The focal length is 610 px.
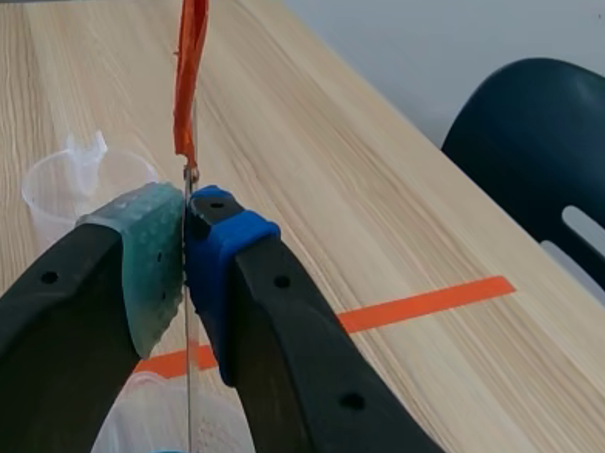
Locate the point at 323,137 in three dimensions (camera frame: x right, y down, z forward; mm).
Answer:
(22, -98, 668)

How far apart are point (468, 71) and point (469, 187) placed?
0.56 m

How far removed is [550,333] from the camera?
0.50 m

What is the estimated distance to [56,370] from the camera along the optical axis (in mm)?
80

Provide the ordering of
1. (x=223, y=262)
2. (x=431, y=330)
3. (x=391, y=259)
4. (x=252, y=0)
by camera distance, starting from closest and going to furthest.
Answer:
1. (x=223, y=262)
2. (x=431, y=330)
3. (x=391, y=259)
4. (x=252, y=0)

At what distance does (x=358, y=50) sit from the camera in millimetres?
1188

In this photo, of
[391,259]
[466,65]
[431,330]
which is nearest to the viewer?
[431,330]

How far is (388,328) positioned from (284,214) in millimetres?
147

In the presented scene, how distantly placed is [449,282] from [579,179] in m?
0.29

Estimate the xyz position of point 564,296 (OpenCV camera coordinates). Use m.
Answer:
(0.218, 0.058, 0.531)

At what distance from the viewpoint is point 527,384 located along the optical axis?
0.46m

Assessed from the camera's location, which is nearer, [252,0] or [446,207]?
[446,207]

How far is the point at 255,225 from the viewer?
0.343 feet

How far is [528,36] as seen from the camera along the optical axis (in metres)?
1.04

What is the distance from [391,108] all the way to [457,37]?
1.450 feet

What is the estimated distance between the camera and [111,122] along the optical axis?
0.63 metres

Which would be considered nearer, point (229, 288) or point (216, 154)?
point (229, 288)

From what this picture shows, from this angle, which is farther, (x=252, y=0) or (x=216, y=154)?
(x=252, y=0)

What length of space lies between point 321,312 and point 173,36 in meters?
0.80

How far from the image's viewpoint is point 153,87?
70.0 centimetres

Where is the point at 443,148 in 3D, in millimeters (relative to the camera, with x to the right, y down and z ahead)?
(187, -105, 829)

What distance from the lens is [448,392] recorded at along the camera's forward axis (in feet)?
1.44

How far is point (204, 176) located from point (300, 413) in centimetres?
53.1
